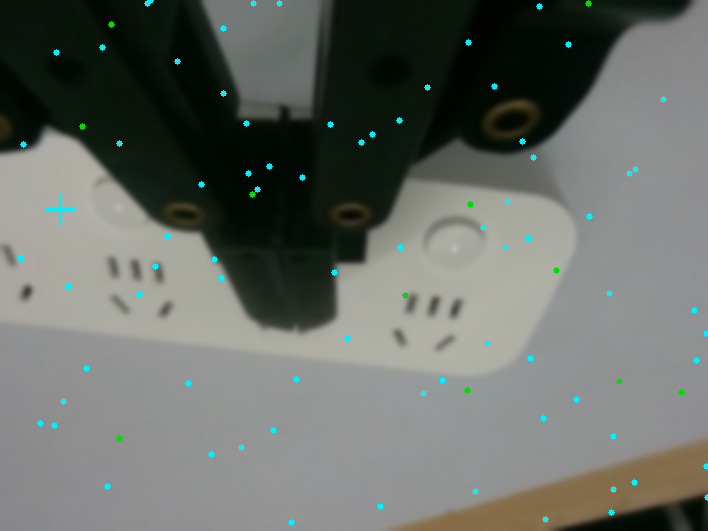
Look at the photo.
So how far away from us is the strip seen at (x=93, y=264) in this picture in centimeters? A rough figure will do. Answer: 14 cm
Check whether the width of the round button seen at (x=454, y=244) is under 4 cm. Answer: Yep
